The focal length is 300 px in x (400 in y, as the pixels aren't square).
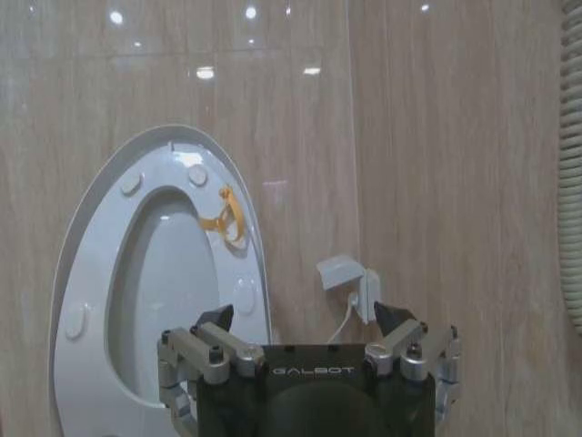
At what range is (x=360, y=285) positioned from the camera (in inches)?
30.23

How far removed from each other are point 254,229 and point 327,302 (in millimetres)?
416

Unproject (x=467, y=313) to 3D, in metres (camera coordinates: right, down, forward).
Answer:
(0.252, 0.101, 0.434)

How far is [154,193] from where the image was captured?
574mm

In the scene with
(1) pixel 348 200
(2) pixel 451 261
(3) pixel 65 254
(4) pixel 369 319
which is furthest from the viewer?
(1) pixel 348 200

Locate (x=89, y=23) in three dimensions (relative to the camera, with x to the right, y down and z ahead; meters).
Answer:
(-0.567, -0.407, 0.807)

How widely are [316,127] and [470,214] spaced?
1.768 ft

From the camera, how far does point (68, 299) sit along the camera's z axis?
518 mm

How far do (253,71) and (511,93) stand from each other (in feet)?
2.193

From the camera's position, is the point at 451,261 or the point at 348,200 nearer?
the point at 451,261

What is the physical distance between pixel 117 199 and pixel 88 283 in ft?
0.409

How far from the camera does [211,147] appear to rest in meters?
0.610

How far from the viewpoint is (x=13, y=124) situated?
2.596 ft

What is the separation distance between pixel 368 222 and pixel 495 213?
44.5cm

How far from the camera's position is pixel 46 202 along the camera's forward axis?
80.1 cm

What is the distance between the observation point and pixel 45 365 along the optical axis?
789 mm

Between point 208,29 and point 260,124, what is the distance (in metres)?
0.245

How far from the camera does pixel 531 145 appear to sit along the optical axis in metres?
0.323

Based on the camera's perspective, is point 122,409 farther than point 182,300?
No

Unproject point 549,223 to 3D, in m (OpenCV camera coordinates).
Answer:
(0.262, 0.002, 0.306)

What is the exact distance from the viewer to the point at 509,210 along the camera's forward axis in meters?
0.355

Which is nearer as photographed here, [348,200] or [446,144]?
[446,144]

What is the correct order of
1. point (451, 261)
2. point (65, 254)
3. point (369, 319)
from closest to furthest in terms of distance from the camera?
1. point (451, 261)
2. point (65, 254)
3. point (369, 319)
